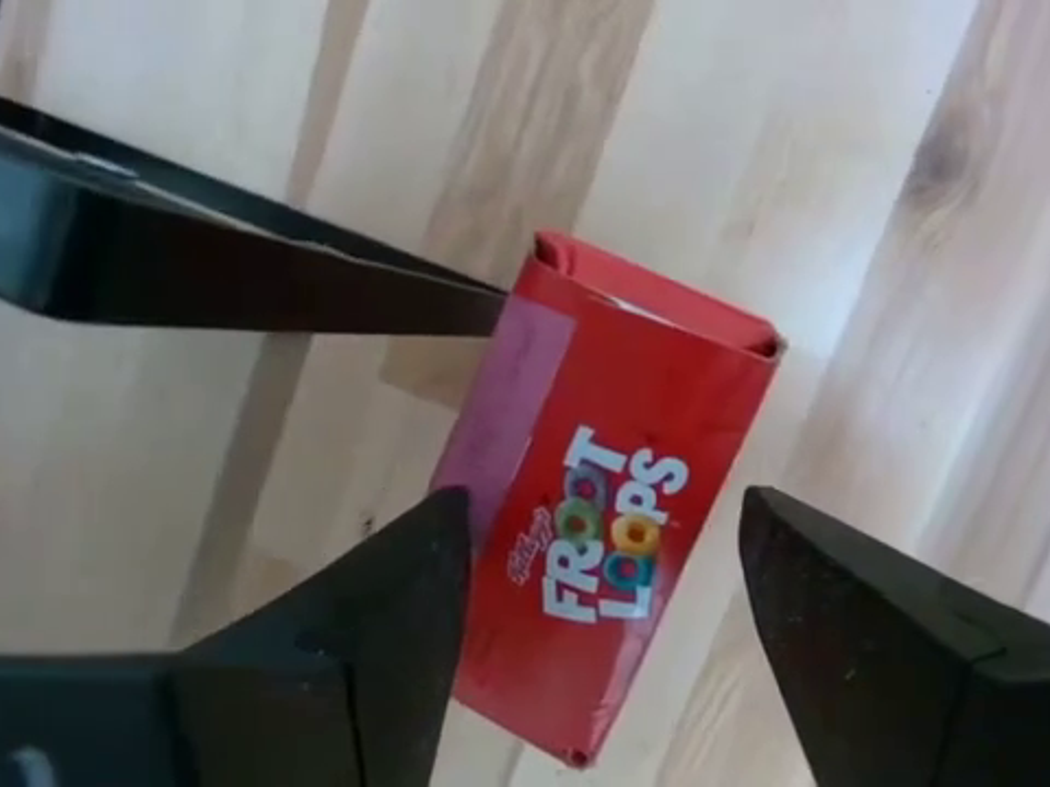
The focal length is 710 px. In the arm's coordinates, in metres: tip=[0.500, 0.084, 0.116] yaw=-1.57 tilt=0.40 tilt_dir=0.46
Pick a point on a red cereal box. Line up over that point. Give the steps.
Red cereal box: pixel (613, 556)
Where the gripper would land: (609, 517)
Error right in the picture ≈ 0.001 m
Error up in the picture ≈ -0.005 m
Picture right, in the arm's axes = (cos(yaw), sin(yaw)) = (cos(-1.57), sin(-1.57)) = (0.001, -1.000)
Picture up, in the arm's axes = (-sin(yaw), cos(yaw)) = (1.000, 0.001)
Move = error right × picture right + error up × picture up = 0.001 × (0.001, -1.000) + (-0.005) × (1.000, 0.001) = (-0.005, -0.001) m
New position = tip + move = (0.500, 0.084) + (-0.005, -0.001) = (0.495, 0.083) m
Distance to move = √((-0.005)² + (-0.001)²) = 0.005 m
Lined up already (within 0.02 m)? 0.005 < 0.02, so yes
